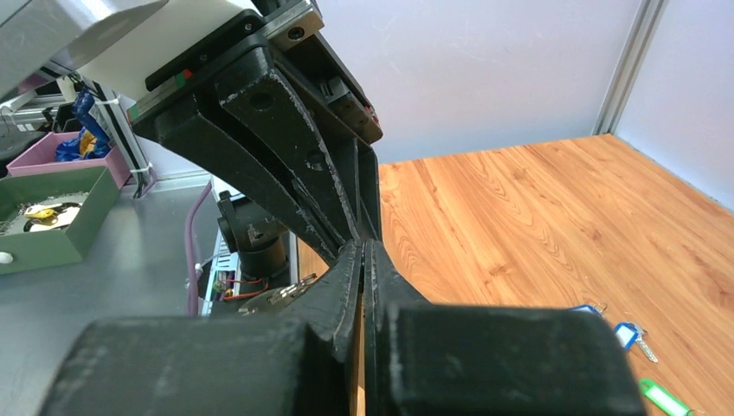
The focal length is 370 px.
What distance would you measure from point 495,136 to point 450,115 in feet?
0.419

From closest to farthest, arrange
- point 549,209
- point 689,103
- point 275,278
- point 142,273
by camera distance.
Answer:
1. point 275,278
2. point 142,273
3. point 549,209
4. point 689,103

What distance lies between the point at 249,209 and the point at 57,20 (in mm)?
376

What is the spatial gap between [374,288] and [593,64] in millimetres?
889

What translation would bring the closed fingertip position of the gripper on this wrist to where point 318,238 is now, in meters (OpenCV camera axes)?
(-0.014, -0.004, 0.014)

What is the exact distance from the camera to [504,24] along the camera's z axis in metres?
0.692

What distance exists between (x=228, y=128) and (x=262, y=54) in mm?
30

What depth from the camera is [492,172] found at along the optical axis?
28.71 inches

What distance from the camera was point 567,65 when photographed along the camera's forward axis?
762 millimetres

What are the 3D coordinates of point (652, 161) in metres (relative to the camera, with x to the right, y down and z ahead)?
(0.576, -0.088, 0.732)

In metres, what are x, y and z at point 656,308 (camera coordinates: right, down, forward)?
(0.375, 0.130, 0.470)

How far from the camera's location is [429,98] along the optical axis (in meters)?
0.755

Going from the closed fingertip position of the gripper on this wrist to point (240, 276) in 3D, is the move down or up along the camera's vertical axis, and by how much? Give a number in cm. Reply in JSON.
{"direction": "down", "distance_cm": 8.5}

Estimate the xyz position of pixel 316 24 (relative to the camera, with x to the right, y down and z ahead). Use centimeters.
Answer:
(-1.6, -6.3, 12.8)

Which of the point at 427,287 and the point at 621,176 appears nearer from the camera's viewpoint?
the point at 427,287

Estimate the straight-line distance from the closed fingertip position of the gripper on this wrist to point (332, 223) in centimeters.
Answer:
1.6

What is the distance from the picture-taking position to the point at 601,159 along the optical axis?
2.456ft

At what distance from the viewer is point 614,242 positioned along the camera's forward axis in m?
0.564

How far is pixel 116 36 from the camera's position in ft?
0.373

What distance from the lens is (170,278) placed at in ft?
1.796

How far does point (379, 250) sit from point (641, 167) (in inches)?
31.46

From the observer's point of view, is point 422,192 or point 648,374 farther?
point 422,192

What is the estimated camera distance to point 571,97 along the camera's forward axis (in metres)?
0.810

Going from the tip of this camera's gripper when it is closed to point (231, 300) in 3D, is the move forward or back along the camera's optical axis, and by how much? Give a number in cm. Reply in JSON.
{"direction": "forward", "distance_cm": 35.8}

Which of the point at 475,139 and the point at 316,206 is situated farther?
the point at 475,139

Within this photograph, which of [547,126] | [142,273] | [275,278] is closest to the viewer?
[275,278]

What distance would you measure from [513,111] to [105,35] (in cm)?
82.0
